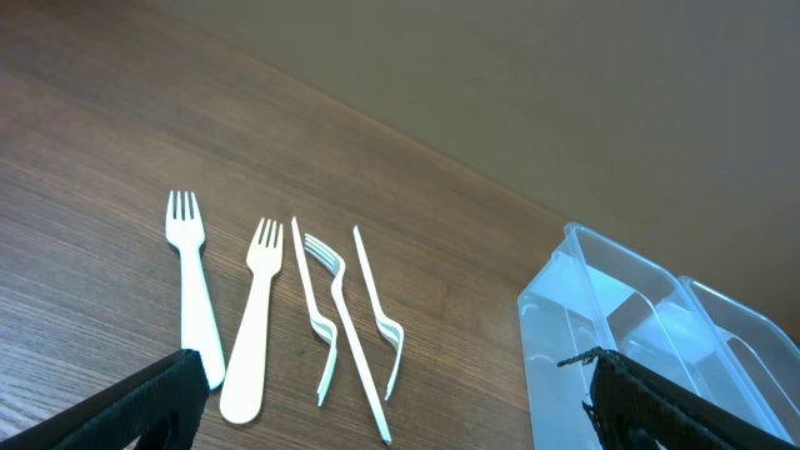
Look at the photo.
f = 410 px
Prompt: Would moving the gripper 51 cm in its pointing direction leave it still before the utensil seen at column 318, row 249? Return a boolean.
Response: false

Prompt: Robot, how far forward along the gripper's axis is the white plastic fork seen at column 323, row 325 from your fingertips? A rough figure will do.
Response: That'd be 16 cm.

Prompt: From the jaws, how far left or right is the white plastic fork seen at column 323, row 325? A rough figure will do.
Response: 6 cm left.

